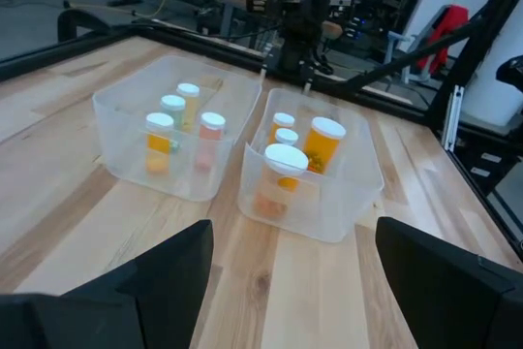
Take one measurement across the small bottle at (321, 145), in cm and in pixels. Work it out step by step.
Physical size: about 3.9 cm
Edges: (307, 138), (334, 151)
Size in the image = sqrt((334 - 307)^2 + (151 - 138)^2) = 30 px
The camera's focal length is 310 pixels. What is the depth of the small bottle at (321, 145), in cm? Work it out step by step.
Distance = focal length * physical size / size in the image = 310 * 3.9 / 30 = 40.3 cm
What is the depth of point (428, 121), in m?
0.741
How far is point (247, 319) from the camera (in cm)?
24.1
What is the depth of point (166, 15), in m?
3.811
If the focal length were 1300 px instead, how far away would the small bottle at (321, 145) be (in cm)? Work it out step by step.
Distance = focal length * physical size / size in the image = 1300 * 3.9 / 30 = 169.0 cm
